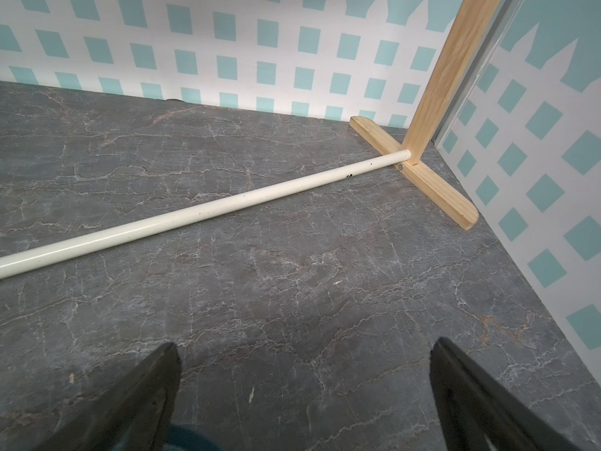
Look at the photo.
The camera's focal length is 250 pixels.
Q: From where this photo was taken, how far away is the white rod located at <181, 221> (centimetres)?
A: approximately 23.4 cm
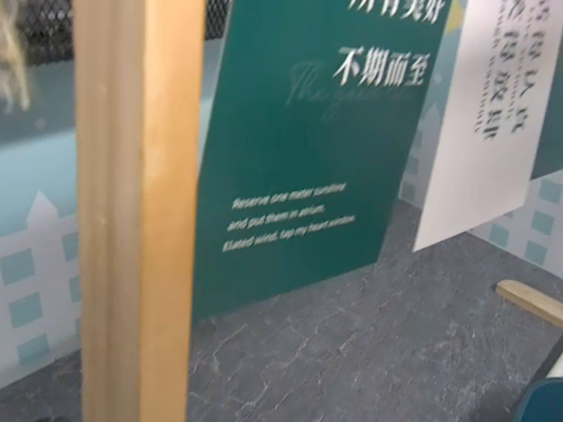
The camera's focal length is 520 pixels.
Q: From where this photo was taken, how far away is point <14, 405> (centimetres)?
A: approximately 51.9 cm
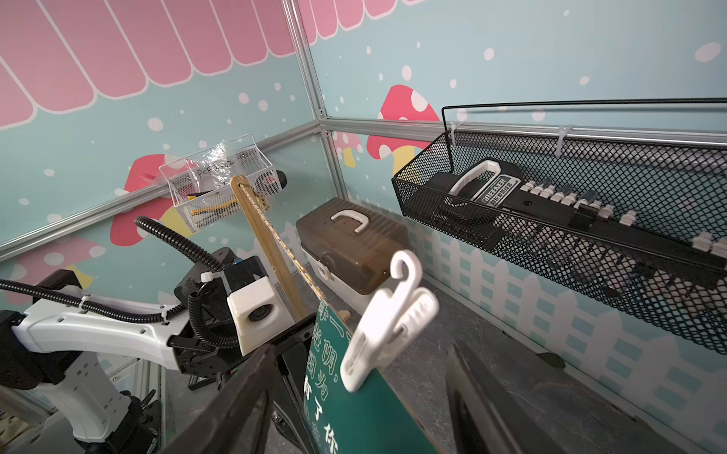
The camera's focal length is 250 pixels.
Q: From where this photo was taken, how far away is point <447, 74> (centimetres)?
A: approximately 47.7 cm
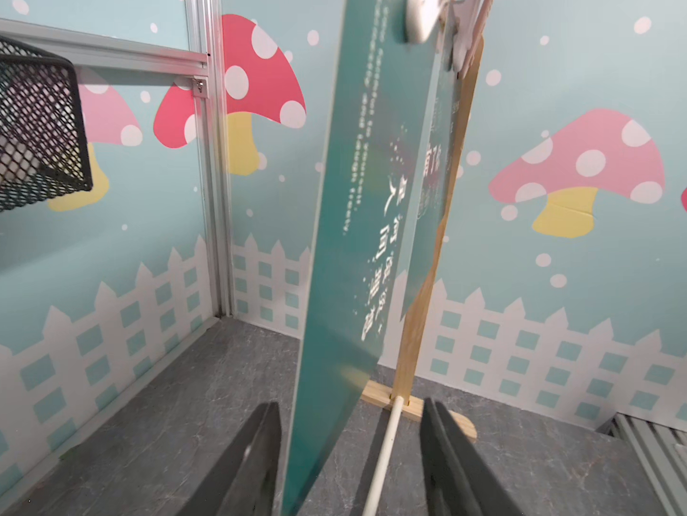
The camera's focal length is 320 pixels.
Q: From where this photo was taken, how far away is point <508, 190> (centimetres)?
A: approximately 44.3 cm
